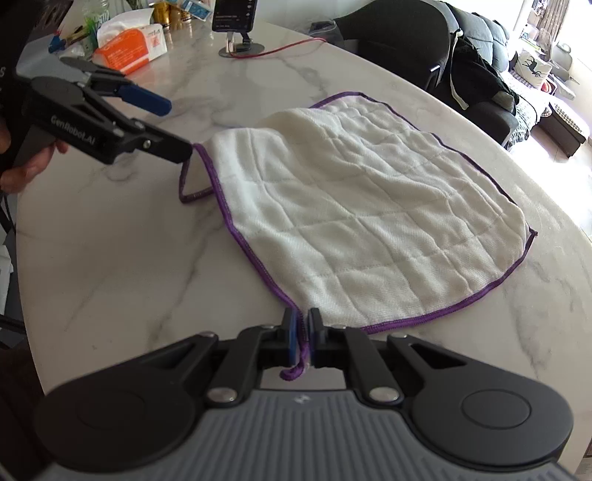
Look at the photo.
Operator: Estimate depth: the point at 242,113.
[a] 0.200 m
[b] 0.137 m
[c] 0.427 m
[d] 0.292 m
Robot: d
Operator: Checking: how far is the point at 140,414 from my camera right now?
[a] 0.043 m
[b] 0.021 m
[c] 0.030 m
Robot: a
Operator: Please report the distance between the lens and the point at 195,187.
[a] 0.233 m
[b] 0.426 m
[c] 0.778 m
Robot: a
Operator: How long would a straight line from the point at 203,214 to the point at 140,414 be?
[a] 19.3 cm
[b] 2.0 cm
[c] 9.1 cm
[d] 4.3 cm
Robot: a
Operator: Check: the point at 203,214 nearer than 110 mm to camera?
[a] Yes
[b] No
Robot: b
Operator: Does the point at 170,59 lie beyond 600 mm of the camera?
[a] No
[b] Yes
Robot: a
